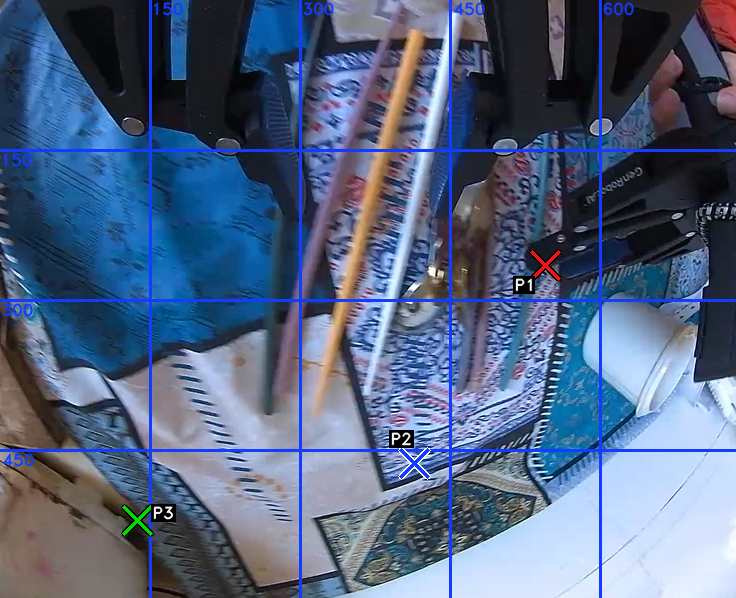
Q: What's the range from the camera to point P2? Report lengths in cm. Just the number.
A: 26.7
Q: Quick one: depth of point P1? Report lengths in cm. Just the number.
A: 18.6
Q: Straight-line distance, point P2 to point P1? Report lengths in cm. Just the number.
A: 19.8
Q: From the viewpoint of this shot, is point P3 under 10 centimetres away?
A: no
